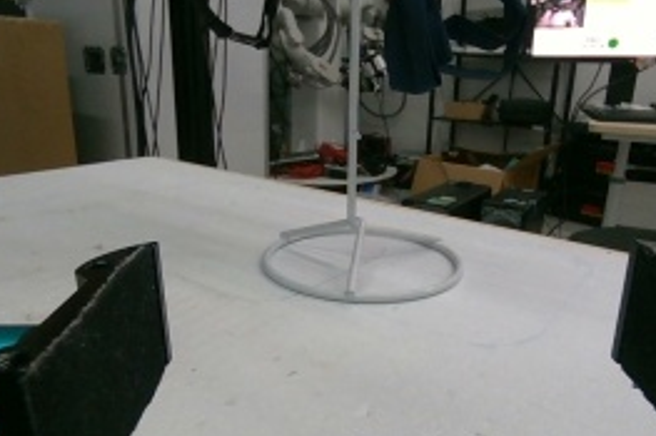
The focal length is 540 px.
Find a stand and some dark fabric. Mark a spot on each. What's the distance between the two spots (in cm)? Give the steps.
Stand: at (310, 287), depth: about 33.2 cm
Dark fabric: at (417, 53), depth: about 26.8 cm
Gap across the image: about 13.3 cm
Depth gap = 33.2 - 26.8 = 6.4 cm
Straight-line distance = sqrt(gap across the image^2 + depth gap^2) = sqrt(13.3^2 + 6.4^2) = 14.8 cm
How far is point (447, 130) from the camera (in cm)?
335.5
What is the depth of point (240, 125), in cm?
270.9
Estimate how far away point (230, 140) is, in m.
2.69
